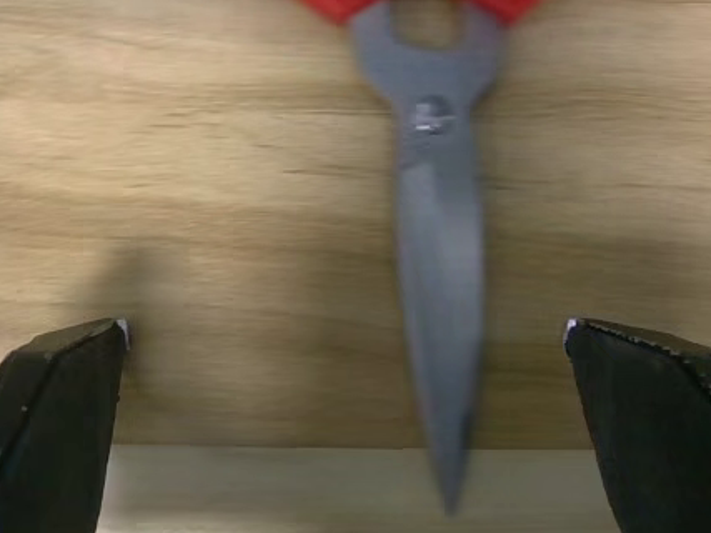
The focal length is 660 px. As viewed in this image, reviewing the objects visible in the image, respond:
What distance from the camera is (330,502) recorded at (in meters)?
0.11

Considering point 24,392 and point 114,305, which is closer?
point 24,392

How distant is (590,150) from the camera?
12.4 centimetres

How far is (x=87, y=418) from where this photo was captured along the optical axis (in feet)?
0.27

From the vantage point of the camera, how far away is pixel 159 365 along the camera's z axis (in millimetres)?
108

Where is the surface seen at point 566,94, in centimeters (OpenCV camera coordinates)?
(3.9, -3.2, 12.5)

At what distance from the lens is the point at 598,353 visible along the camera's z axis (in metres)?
0.10

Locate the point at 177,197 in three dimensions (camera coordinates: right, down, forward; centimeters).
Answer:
(-3.1, -1.2, 11.4)

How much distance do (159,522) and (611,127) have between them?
10.6cm

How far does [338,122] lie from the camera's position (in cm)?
11.9

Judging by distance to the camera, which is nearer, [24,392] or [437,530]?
[24,392]

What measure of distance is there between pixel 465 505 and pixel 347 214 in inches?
2.09

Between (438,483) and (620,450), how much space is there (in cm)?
3.1

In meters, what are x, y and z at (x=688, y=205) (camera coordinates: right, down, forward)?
(0.061, -0.011, 0.126)

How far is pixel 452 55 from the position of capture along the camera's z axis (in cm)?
11.9

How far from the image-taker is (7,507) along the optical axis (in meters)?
0.06

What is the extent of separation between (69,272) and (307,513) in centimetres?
5.8

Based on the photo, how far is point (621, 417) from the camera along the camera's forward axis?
0.299 ft

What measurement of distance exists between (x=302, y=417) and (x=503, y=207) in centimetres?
5.1
